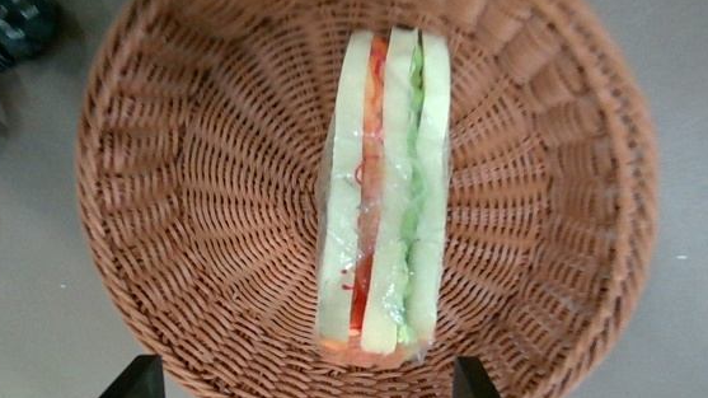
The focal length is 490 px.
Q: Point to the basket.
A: column 193, row 148
